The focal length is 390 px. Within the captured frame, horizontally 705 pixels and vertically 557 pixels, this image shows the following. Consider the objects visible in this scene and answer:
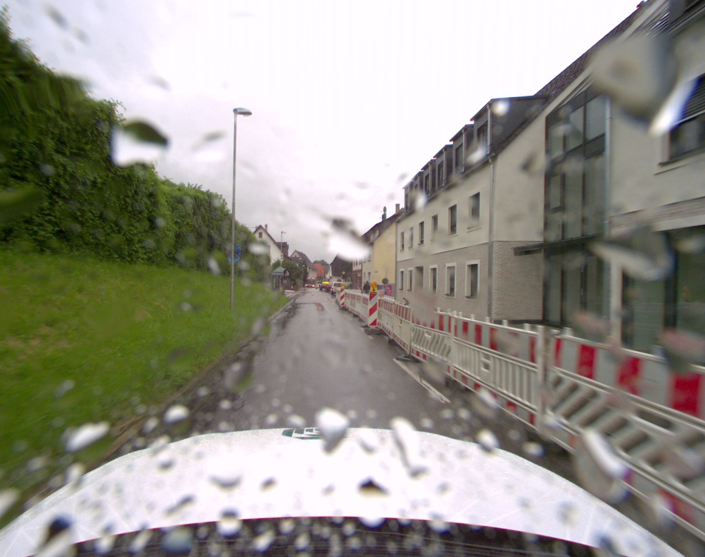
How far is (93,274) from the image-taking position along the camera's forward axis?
8.11 meters

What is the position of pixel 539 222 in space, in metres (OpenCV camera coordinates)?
(6.59, -1.99, 14.90)

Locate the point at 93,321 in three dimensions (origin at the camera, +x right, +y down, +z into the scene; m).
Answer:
(-4.28, 0.70, 5.94)

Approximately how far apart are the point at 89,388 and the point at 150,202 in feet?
35.5

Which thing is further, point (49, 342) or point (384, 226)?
point (384, 226)

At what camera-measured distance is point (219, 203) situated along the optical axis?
22.4 m

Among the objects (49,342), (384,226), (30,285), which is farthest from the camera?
(384,226)

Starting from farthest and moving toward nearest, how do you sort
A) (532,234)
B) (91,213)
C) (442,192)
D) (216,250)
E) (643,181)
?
(216,250) > (442,192) > (532,234) > (91,213) > (643,181)

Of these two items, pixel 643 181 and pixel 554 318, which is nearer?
pixel 643 181

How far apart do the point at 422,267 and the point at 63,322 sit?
22.1m

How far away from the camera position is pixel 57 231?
27.7 feet

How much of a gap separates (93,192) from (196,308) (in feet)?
13.7

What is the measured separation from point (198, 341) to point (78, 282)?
2.54m

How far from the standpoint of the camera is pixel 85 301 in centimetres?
652

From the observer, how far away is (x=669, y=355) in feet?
26.4

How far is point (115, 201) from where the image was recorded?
10.3 m

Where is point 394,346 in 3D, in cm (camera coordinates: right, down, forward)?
(97, 168, 987)

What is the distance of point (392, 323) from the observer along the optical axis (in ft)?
33.7

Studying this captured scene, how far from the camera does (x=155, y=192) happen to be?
42.5 feet

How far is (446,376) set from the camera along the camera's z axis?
5989 millimetres

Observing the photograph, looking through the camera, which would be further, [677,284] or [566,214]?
[566,214]

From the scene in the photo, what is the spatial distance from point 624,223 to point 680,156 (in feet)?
5.23

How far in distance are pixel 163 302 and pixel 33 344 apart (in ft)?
18.2
